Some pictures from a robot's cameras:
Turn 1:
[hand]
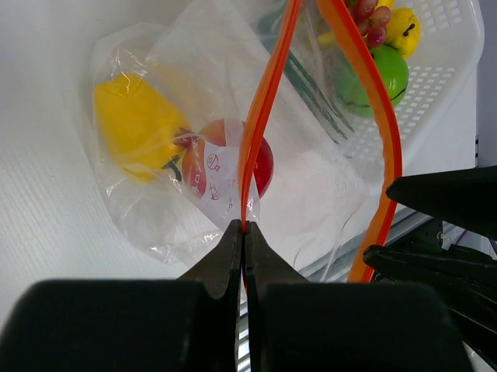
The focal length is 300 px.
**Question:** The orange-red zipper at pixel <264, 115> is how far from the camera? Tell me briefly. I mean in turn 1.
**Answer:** It's roughly 12.7 centimetres from the lens.

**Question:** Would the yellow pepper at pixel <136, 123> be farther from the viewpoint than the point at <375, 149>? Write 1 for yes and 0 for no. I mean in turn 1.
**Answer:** 0

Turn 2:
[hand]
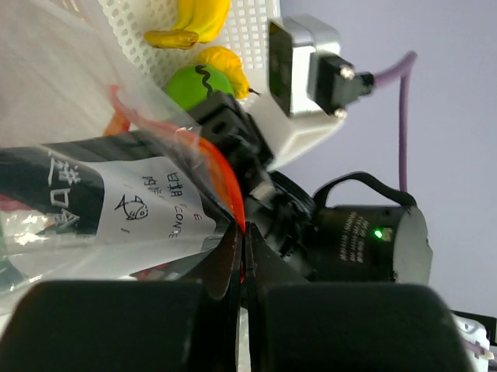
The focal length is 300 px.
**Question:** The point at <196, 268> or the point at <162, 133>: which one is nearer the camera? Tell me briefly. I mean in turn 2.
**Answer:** The point at <196, 268> is the nearer one.

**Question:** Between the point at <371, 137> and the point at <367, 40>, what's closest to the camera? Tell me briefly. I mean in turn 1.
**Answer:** Going with the point at <367, 40>.

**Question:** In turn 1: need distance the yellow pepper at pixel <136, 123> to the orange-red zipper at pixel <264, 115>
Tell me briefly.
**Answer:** Just about 18.9 centimetres.

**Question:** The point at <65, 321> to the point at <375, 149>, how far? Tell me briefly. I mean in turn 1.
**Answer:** Estimated: 39.0 centimetres.

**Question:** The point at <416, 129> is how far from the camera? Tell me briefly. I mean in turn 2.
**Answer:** That's 63.2 centimetres.

